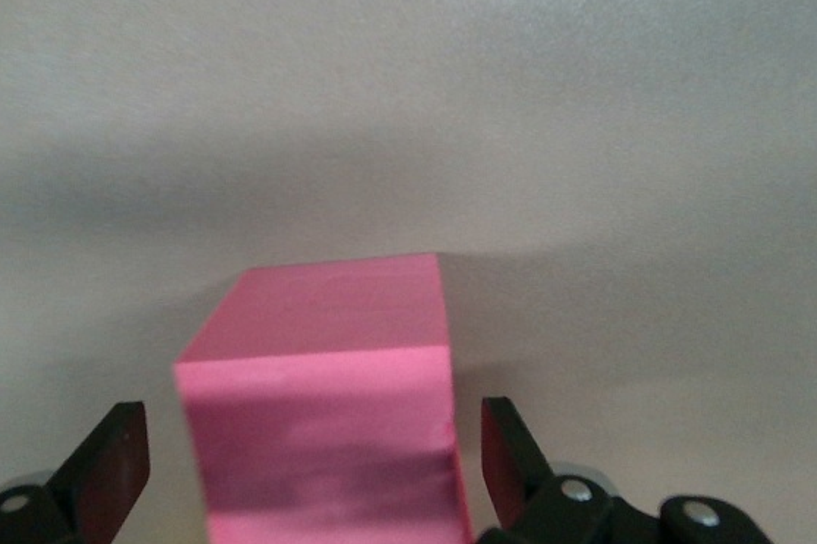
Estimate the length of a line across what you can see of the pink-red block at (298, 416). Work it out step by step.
Physical span ~ 5.8 cm
Endpoints: (190, 429), (453, 399)
Span in pixels = sqrt((453 - 190)**2 + (429 - 399)**2) = 265 px
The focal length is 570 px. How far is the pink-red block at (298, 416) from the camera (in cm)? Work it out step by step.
Distance from the camera = focal length * physical span / span in pixels = 570 * 5.8 / 265 = 12.5 cm
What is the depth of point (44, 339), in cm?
19.4
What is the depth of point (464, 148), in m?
0.167
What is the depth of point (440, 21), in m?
0.159
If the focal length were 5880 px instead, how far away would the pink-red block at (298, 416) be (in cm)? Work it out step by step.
Distance from the camera = focal length * physical span / span in pixels = 5880 * 5.8 / 265 = 128.7 cm
